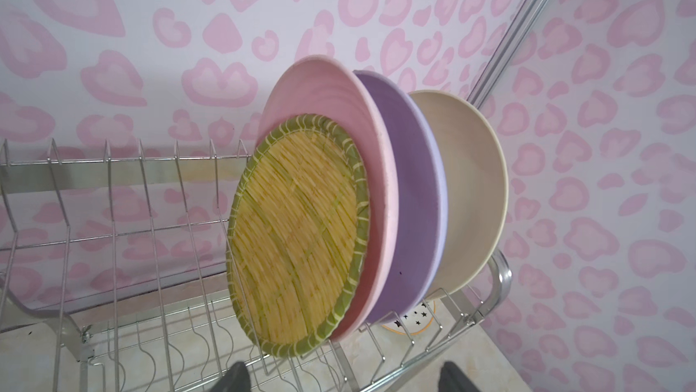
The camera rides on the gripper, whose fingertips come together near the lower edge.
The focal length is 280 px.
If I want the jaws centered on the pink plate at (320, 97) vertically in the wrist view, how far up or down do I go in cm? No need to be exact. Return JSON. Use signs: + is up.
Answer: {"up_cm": 7}
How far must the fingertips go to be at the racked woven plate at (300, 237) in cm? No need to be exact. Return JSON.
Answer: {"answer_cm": 13}
